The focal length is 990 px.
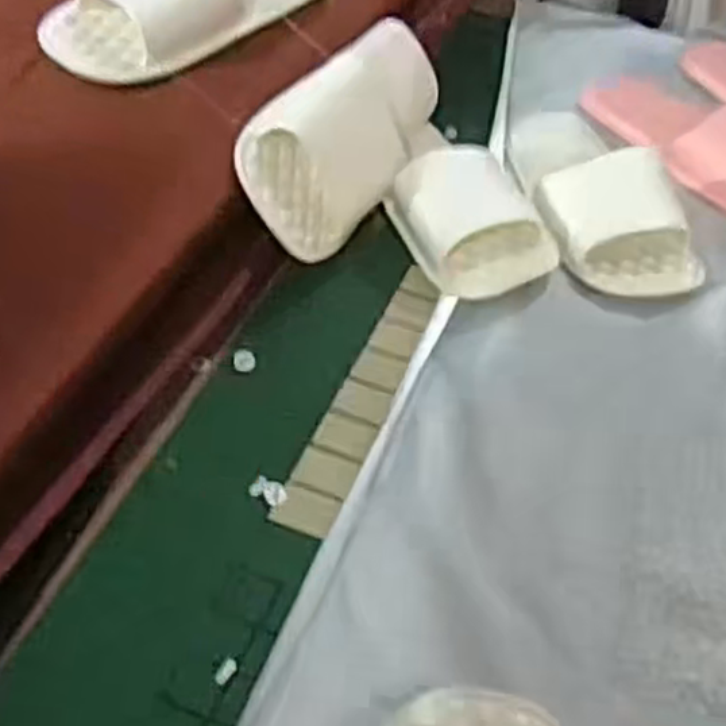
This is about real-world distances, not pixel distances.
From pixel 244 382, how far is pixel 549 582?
0.236 m

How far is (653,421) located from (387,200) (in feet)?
0.845

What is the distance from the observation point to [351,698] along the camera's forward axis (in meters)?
0.495

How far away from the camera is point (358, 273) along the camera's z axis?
0.724 metres

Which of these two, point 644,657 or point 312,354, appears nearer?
point 644,657

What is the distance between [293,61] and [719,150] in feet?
1.120

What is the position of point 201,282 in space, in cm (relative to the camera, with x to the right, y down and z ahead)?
(-9.9, -4.8, 60.4)

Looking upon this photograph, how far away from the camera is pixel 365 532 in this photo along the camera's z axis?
1.847 feet

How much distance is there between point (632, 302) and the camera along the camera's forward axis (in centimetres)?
71.1

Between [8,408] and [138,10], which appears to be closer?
[8,408]

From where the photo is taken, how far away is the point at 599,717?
1.661 feet

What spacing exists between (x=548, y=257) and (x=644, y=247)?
7.3cm

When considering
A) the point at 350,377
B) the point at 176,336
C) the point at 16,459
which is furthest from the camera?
the point at 350,377

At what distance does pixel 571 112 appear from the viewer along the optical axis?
0.868 m

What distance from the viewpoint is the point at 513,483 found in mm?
600

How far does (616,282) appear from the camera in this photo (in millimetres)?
716

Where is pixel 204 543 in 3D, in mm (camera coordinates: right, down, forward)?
(-90, 103, 553)

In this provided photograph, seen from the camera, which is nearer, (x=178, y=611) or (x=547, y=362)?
(x=178, y=611)

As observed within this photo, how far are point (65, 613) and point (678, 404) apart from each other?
399mm

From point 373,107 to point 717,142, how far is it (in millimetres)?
290

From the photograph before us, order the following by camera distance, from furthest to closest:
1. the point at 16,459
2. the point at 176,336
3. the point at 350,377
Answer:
the point at 350,377, the point at 176,336, the point at 16,459

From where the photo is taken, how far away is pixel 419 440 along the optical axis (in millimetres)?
612

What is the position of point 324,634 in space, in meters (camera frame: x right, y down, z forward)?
(-0.020, 0.144, 0.513)
